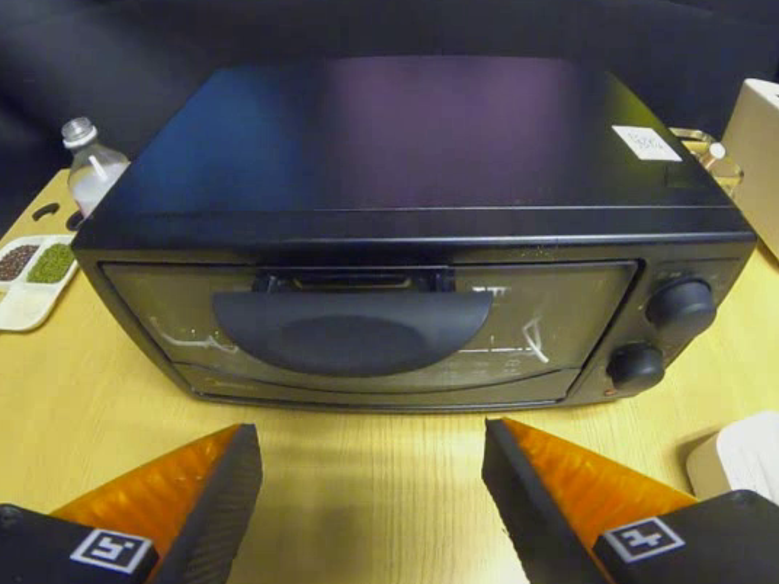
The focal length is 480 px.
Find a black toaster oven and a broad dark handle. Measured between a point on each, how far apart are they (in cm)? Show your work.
Black toaster oven: at (403, 231), depth ≈ 17.1 cm
Broad dark handle: at (320, 333), depth ≈ 18.0 cm
Offset across the image ≈ 5.4 cm
Depth offset = 18.0 - 17.1 = 0.9 cm
Straight-line distance = √(offset across the image² + depth offset²) = √(5.4² + 0.9²) = 5.5 cm
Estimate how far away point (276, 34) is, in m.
0.628
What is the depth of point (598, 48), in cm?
63.5
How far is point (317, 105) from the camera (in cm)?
25.8
